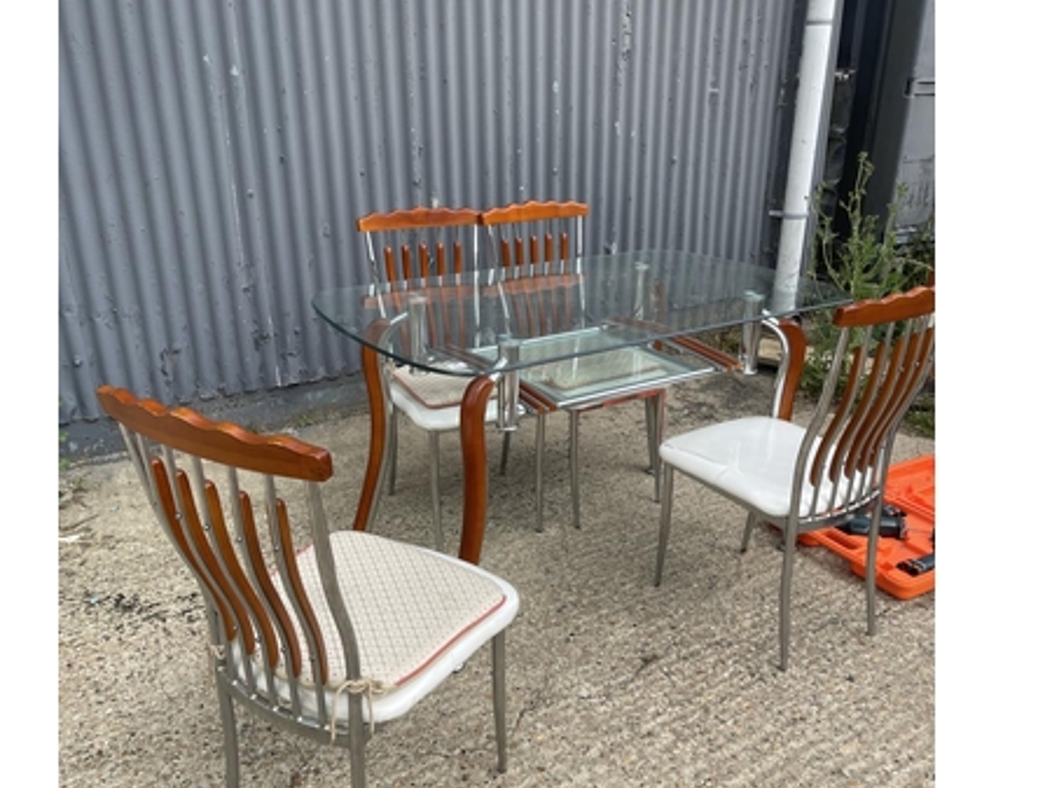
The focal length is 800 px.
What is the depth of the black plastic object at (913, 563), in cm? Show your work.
Endpoints: (897, 567), (934, 555)
Real span ≈ 12.0 cm
Span in pixels = sqrt((934 - 897)^2 + (567 - 555)^2) = 39 px
Depth = focal length * real span / span in pixels = 800 * 12.0 / 39 = 246.2 cm
